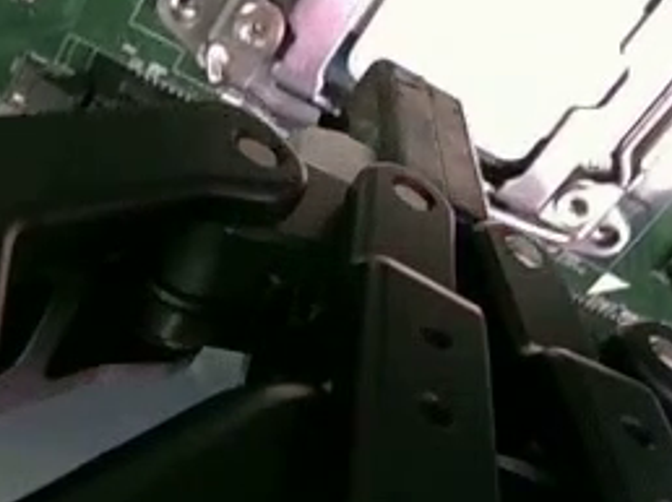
Along the viewing direction, how far away is point <191, 227>? (in millimetres) Answer in a sentence. Answer: From the look of it, point <191, 227> is 107 millimetres from the camera.
Point <548, 318> from point <243, 24>, distance? (in millimetres) Answer in a sentence. Answer: In the real scene, point <548, 318> and point <243, 24> are separated by 86 millimetres, point to point.
What's the camera depth reading for point <108, 66>? (in millimetres) Answer in a sentence. Answer: The z-distance from the camera to point <108, 66> is 186 millimetres.
How much distance separates the camera from point <579, 282>? (in millimetres) Answer in a sentence. Answer: Point <579, 282> is at a depth of 215 millimetres.
